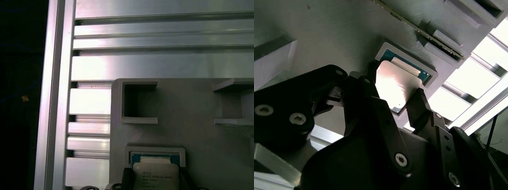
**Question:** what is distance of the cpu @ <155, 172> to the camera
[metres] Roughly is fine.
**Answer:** about 0.12 metres

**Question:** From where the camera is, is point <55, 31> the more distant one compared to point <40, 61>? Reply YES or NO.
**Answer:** NO

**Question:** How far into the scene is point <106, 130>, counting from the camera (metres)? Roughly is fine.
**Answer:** about 0.18 metres

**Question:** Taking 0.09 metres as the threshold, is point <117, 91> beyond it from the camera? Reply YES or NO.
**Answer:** YES

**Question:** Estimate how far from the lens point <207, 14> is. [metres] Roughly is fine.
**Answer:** about 0.18 metres

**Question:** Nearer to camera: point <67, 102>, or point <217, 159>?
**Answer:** point <217, 159>

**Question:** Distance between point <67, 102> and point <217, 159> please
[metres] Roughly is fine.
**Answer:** about 0.17 metres

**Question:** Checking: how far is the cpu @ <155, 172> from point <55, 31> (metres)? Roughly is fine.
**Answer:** about 0.19 metres

